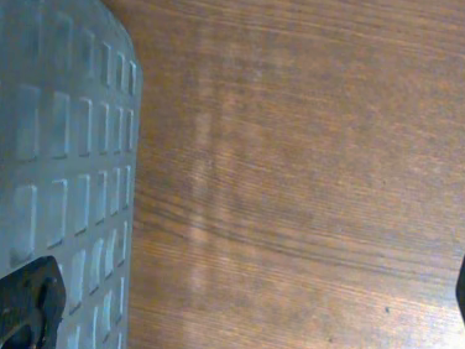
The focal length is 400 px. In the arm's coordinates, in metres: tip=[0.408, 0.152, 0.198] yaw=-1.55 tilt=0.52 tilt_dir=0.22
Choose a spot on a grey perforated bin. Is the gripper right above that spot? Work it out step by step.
Grey perforated bin: at (5, 76)
Where the gripper would land: (291, 193)
Error right in the image: about -0.094 m
Error up in the image: about 0.055 m
Image right, in the arm's axes = (cos(yaw), sin(yaw)) = (cos(-1.55), sin(-1.55)) = (0.021, -1.000)
Image up, in the arm's axes = (-sin(yaw), cos(yaw)) = (1.000, 0.021)
Move = error right * image right + error up * image up = -0.094 * (0.021, -1.000) + 0.055 * (1.000, 0.021) = (0.053, 0.095) m
New position = tip + move = (0.408, 0.152) + (0.053, 0.095) = (0.461, 0.247) m
Length of the move = sqrt(0.053^2 + 0.095^2) = 0.109 m
Lined up (within 0.02 m)? 0.109 >= 0.02, so no
